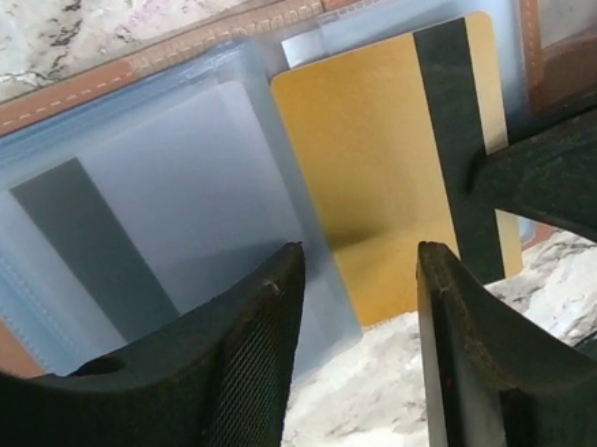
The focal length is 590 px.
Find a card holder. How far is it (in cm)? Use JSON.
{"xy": [100, 217], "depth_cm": 12.7}
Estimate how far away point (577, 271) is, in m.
0.231
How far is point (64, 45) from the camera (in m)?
0.116
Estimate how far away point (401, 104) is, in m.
0.146
